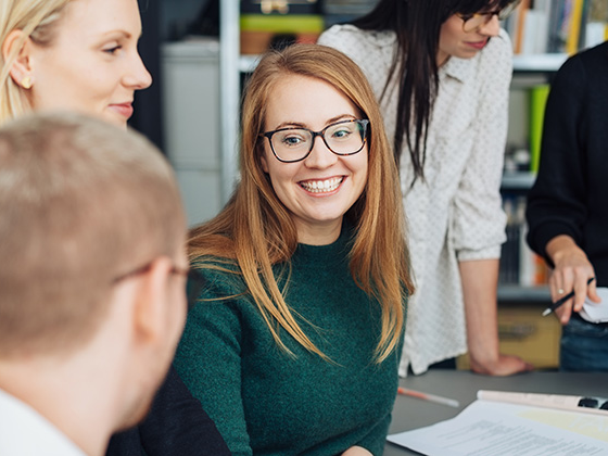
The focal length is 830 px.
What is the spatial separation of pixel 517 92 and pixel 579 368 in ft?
4.91

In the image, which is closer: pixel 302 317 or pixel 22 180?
pixel 22 180

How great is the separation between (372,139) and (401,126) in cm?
31

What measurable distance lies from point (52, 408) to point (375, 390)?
0.80 metres

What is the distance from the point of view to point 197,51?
301cm

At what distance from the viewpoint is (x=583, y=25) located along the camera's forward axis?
3.02 m

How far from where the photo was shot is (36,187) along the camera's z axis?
606mm

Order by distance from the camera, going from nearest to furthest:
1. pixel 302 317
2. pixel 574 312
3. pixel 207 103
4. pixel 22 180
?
1. pixel 22 180
2. pixel 302 317
3. pixel 574 312
4. pixel 207 103

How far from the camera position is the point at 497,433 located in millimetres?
1395

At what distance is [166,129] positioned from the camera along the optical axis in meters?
3.08

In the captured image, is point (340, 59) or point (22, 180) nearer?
point (22, 180)

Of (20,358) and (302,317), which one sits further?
(302,317)

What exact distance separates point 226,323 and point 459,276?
2.57 feet

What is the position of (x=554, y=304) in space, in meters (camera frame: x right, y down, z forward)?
(0.49, 0.15, 1.65)

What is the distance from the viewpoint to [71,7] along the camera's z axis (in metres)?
1.04

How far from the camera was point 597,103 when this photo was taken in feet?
5.89

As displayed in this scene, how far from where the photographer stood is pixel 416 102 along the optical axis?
1715 mm

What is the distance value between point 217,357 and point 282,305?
14cm

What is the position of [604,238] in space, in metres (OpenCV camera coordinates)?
(0.62, 0.02, 1.76)

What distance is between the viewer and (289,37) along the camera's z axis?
3.02m

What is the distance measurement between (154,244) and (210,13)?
2.62 m

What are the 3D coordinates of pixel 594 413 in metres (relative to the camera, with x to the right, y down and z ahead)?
(0.50, 0.32, 1.46)

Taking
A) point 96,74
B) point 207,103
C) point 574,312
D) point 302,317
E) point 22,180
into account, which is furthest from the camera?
point 207,103
